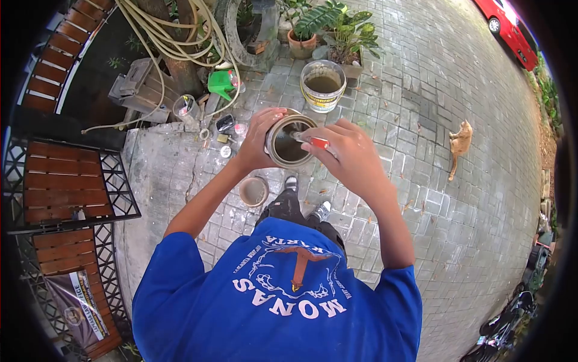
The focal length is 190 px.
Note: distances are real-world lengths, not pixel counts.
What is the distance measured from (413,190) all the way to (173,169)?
7.869 ft

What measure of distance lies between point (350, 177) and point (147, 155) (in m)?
2.354

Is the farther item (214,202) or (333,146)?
(214,202)

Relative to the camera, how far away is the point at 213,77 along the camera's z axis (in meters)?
1.461

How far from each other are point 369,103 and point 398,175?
2.253 ft

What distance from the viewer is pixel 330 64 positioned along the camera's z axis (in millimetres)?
1149

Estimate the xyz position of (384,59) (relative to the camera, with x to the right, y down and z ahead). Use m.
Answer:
(1.013, -1.242, 1.401)

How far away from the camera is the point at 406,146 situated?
1.385 meters

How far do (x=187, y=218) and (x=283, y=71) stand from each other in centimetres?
172.1

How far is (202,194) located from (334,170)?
27.8cm

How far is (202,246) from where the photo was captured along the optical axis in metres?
1.687

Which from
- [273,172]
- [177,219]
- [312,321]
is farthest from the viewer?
[273,172]

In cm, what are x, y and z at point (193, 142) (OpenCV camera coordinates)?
(-95.4, -39.0, 170.5)

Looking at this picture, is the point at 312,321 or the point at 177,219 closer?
the point at 312,321

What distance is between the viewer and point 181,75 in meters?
1.240

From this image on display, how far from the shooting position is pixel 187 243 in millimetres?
326

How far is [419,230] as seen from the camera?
138.6 centimetres

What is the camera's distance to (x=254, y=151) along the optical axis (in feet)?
1.120

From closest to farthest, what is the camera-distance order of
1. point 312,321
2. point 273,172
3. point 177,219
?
point 312,321 → point 177,219 → point 273,172

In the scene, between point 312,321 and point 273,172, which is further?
point 273,172

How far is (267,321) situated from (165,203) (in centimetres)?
204.5

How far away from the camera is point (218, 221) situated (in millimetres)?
1663

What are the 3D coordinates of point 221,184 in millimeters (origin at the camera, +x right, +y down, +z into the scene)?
(-139, 8, 379)
